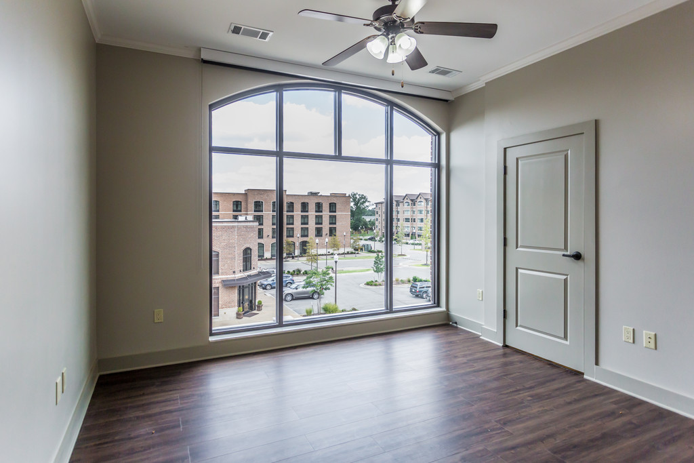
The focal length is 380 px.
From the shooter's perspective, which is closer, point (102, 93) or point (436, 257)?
point (102, 93)

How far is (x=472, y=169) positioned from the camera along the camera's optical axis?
4.34 m

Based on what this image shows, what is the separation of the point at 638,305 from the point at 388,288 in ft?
7.88

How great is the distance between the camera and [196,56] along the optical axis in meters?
3.42

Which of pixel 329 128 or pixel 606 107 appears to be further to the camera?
pixel 329 128

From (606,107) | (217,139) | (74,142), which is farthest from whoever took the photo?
(217,139)

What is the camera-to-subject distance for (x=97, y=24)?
2916 mm

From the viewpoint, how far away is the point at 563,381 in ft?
9.99

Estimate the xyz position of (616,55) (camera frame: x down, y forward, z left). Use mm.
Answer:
(-1372, 2938, -2105)

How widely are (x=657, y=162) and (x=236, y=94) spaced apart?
3.55m

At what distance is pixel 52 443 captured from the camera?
1.79m

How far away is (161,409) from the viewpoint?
2568 millimetres

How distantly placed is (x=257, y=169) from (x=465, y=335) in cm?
289

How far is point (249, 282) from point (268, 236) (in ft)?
1.64

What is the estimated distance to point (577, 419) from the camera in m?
2.46

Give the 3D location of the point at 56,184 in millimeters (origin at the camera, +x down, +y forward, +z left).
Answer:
(-246, 1953, 1509)

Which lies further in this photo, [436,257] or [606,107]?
[436,257]

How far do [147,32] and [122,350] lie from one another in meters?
2.66

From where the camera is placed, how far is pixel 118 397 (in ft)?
8.95

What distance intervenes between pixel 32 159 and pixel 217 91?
2.20 m

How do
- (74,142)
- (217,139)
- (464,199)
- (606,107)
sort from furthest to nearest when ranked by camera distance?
(464,199)
(217,139)
(606,107)
(74,142)

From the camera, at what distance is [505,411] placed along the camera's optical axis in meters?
2.56

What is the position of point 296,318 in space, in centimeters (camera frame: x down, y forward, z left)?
(93, 398, 53)
